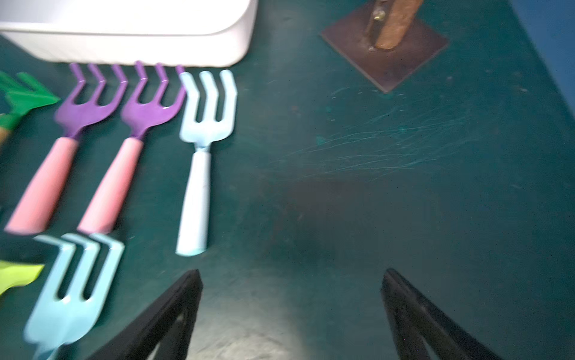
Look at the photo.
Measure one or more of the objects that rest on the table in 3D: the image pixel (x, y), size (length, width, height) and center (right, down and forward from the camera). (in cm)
- purple hand rake: [100, 216]; [21.1, 7.4, 2.0]; [-20.0, -4.6, 25.4] cm

